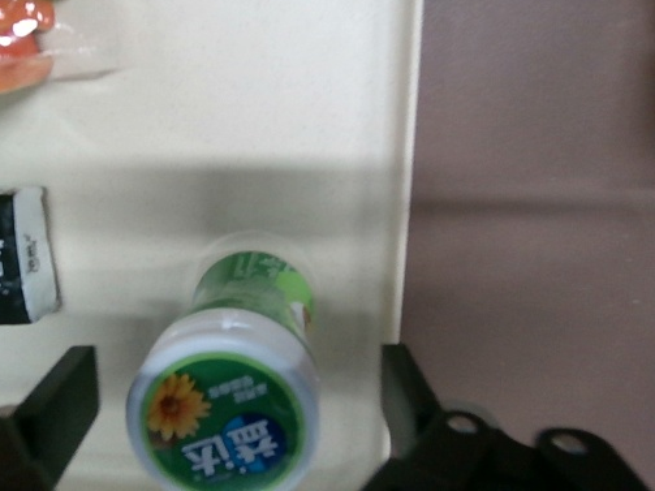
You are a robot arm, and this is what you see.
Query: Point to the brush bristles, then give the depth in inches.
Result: No brush bristles in view, so I can't say.
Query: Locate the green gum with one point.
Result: <232, 400>
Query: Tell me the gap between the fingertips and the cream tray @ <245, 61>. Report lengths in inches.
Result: 4.4 inches in a straight line.
